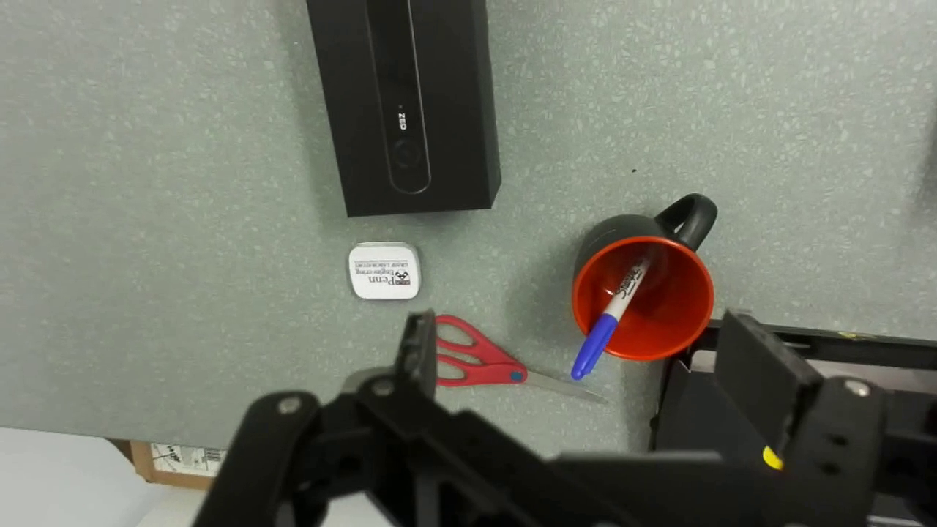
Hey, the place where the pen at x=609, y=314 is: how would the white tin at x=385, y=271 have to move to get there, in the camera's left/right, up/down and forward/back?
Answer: 16.7cm right, then 2.8cm down, then 9.3cm back.
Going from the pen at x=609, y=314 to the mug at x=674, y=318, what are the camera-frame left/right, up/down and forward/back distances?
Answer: 5.1cm right, then 0.5cm down, then 1.8cm forward.
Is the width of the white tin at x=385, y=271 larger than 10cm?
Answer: No.
